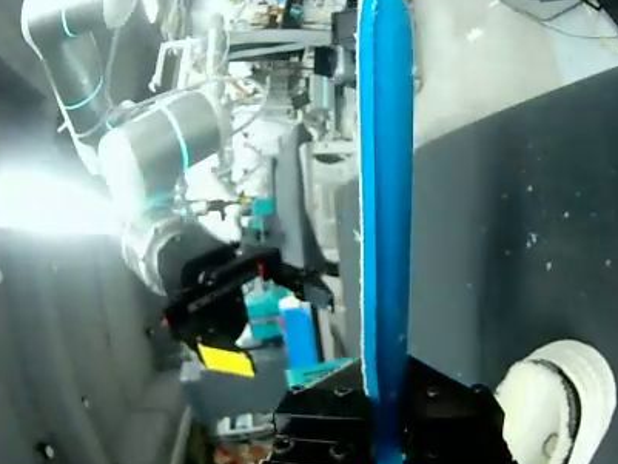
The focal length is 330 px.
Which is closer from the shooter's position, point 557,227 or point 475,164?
point 557,227

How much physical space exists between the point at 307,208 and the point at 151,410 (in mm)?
4836

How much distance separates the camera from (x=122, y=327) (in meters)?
4.561

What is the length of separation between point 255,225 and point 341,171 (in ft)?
3.246

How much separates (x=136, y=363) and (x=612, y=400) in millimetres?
6058

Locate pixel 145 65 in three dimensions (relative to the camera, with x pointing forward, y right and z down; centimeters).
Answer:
(474.5, -310.9, -288.9)

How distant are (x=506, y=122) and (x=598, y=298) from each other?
15.1cm

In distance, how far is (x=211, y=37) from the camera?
1.599 metres

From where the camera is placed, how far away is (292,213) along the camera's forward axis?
5.104 feet

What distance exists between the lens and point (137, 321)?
5.266 metres

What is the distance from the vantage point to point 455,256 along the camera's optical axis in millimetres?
296

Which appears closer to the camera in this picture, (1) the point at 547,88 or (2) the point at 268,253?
(2) the point at 268,253

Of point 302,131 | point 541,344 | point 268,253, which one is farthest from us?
point 302,131

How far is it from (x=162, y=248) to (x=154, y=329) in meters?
6.587

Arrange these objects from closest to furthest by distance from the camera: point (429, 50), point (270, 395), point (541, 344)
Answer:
1. point (541, 344)
2. point (429, 50)
3. point (270, 395)

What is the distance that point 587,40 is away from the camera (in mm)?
530

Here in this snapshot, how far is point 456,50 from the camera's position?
50.47 inches

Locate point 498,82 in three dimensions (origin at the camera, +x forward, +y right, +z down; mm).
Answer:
(1040, 716, -620)

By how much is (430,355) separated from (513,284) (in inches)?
7.10

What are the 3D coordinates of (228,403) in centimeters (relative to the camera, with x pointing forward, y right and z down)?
(174.3, -54.0, 100.3)

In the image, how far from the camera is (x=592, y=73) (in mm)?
549

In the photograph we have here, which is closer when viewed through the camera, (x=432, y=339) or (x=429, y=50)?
(x=432, y=339)

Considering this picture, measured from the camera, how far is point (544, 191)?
0.587 ft
